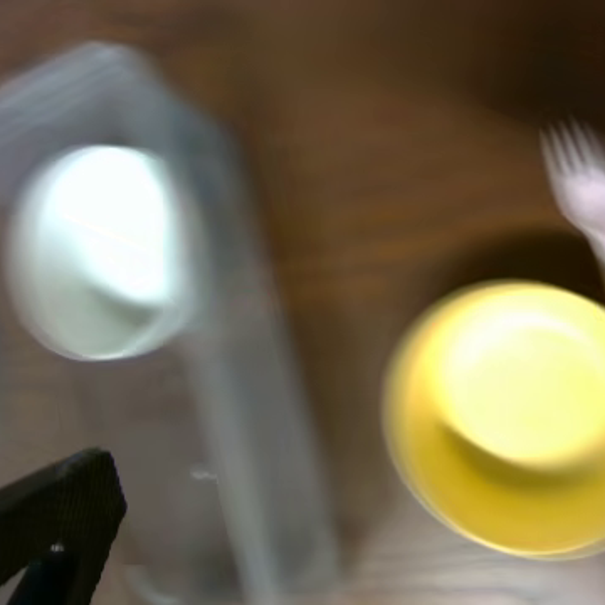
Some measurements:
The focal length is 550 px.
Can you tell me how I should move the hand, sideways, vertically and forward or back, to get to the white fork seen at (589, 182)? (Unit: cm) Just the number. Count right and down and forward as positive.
[10.7, -1.2, 20.1]
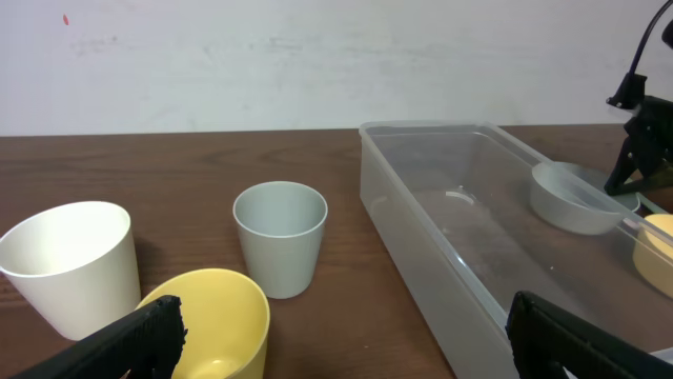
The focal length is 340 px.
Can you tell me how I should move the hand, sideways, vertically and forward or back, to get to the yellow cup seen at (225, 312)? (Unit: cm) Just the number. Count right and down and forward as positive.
[-7.7, 10.5, 10.1]
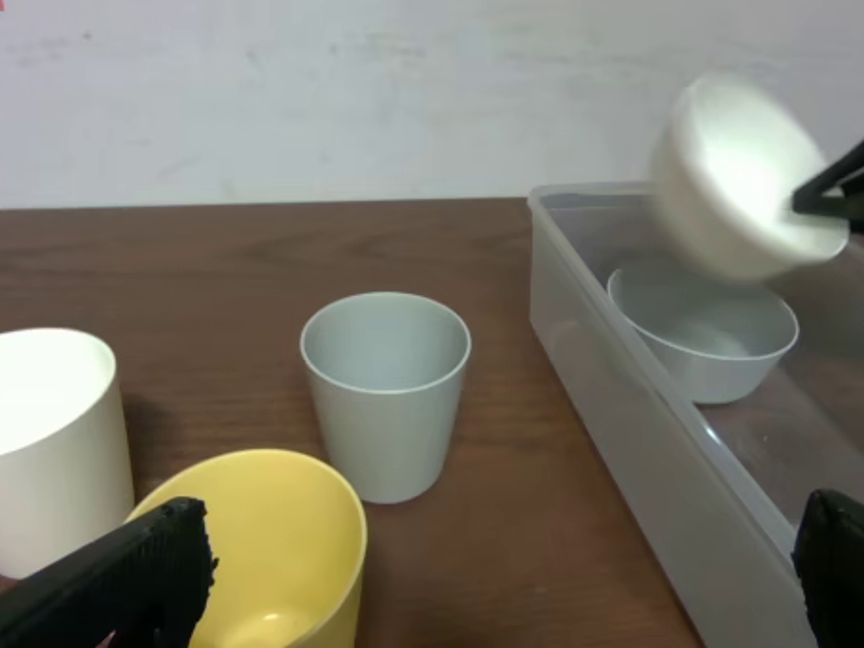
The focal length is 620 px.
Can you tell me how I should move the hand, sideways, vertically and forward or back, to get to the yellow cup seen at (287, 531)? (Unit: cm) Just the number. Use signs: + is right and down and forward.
[-7.7, 10.7, 10.1]
